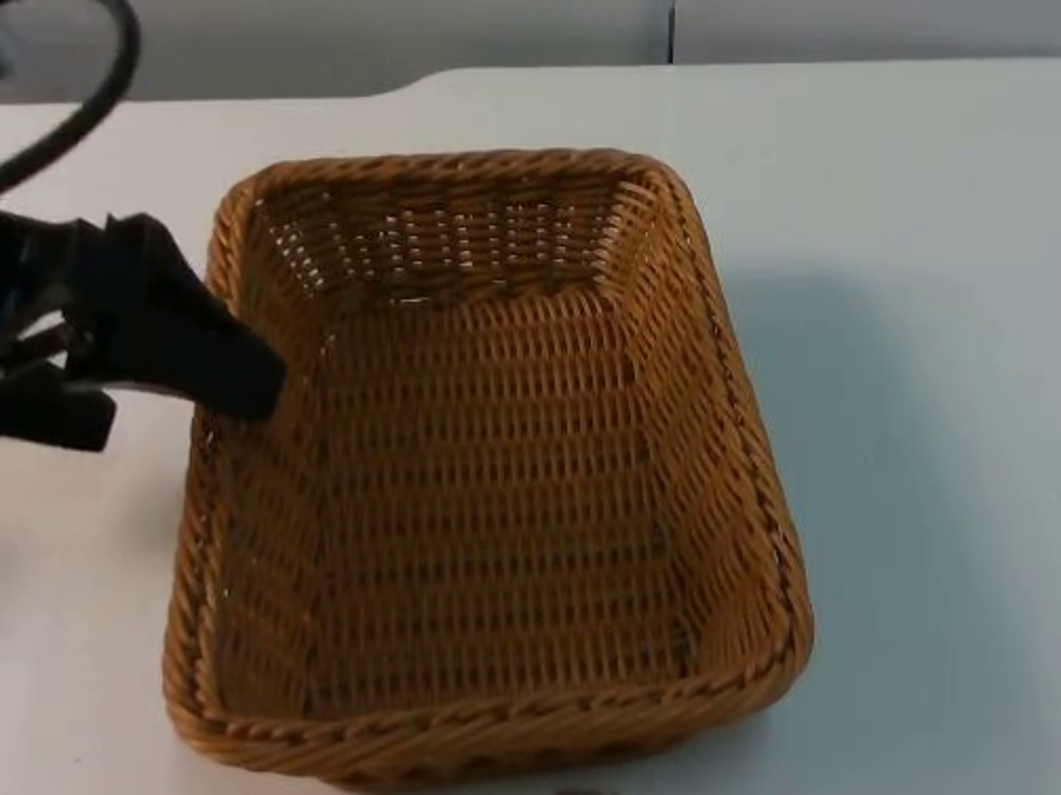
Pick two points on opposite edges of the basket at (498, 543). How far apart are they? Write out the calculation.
Actual size: about 19.5 cm
Opposite edges: (189, 481), (768, 453)
Size in pixels = sqrt((768 - 189)^2 + (481 - 453)^2) = 580 px
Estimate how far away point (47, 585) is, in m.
0.483
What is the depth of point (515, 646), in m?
0.464
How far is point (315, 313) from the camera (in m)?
0.569
